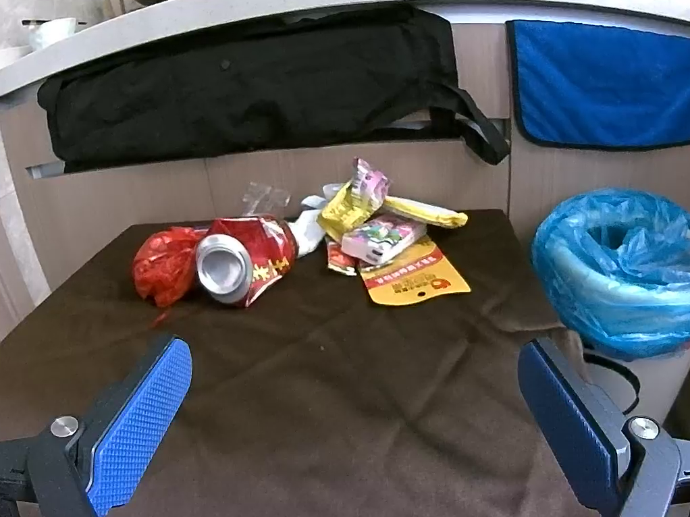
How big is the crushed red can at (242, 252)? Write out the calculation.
Physical span ≈ 8.7 cm
Edge pixels: (214, 221), (272, 285)
Apparent span = √((272 − 214)² + (285 − 221)²) = 86 px
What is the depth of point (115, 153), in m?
0.588
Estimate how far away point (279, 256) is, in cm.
42.6
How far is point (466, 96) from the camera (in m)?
0.480
